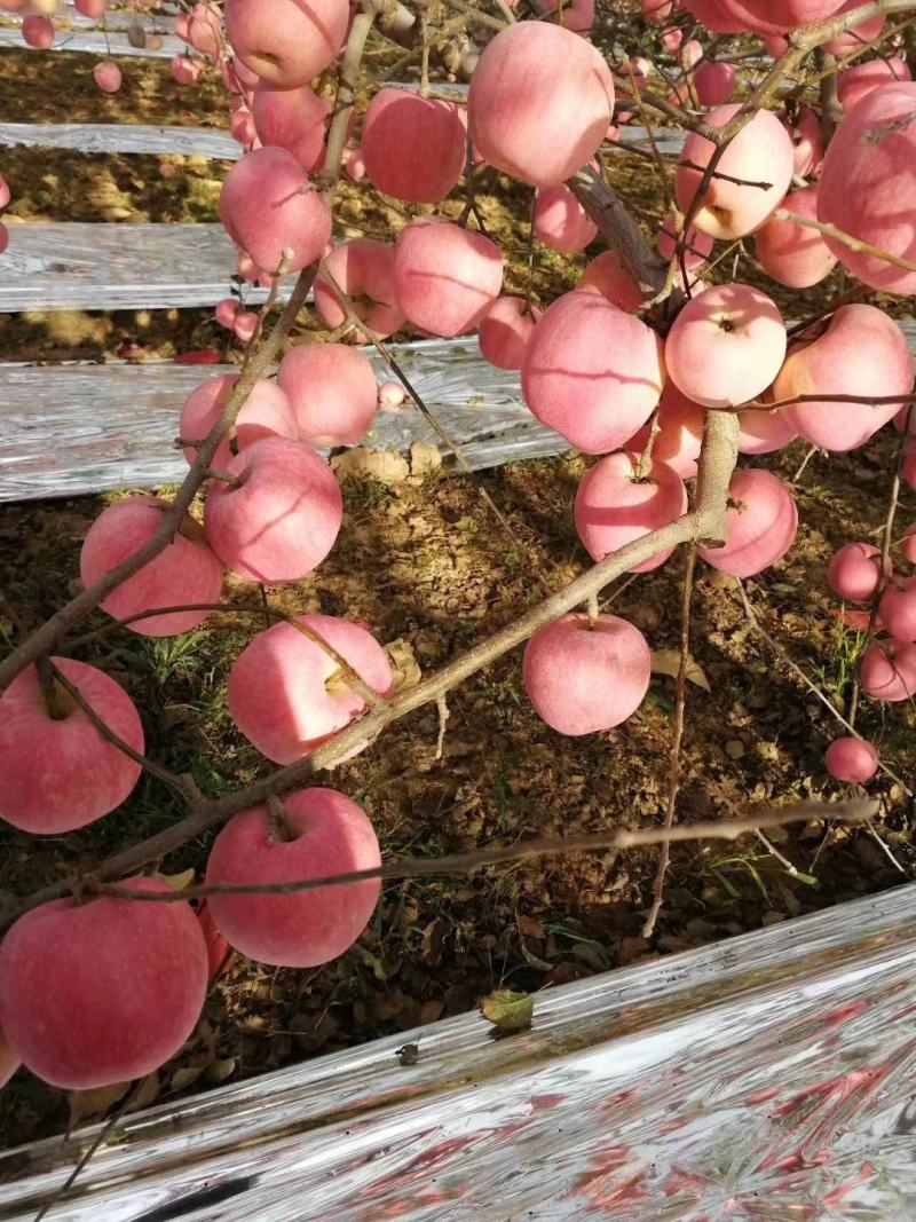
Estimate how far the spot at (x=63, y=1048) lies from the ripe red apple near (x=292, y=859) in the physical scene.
0.125 metres

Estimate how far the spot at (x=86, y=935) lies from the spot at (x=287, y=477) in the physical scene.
0.257 metres

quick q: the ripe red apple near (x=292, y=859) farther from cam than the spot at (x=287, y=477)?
no

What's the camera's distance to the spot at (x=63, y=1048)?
0.550 metres

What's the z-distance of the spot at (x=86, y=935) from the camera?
0.542 metres

